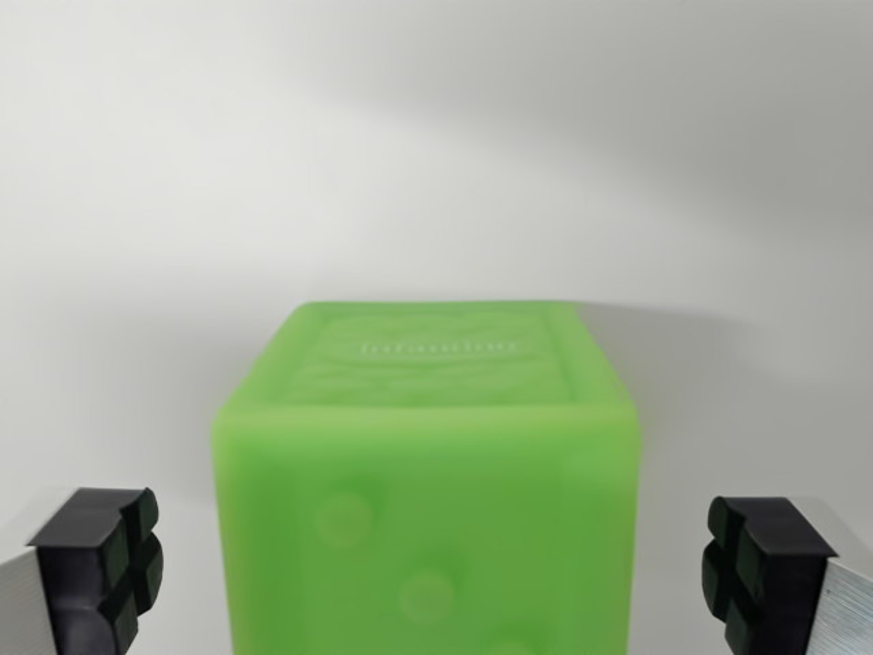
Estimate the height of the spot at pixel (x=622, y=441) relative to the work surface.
~52 millimeters
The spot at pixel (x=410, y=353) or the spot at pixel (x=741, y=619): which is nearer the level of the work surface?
the spot at pixel (x=410, y=353)
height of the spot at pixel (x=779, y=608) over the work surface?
~56 millimeters
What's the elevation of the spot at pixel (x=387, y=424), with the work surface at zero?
~50 millimeters
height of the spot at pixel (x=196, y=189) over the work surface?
~0 millimeters
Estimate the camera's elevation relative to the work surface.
~132 millimeters
